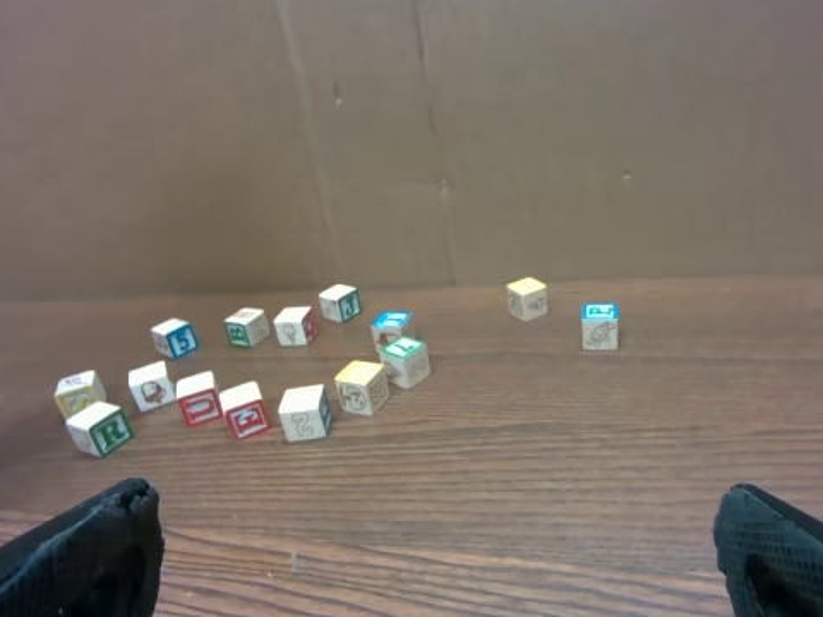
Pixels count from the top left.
Query: If x were measured leftward from the right edge, which of the lettered cube at (599, 314) and the image centre would have the higher x, the object or the centre?
Result: the centre
Query: If the photo is rotated 180 degrees, on which side of the lettered cube at (599, 314) does the numbered cube at (306, 405) appear, right or left?
Result: right
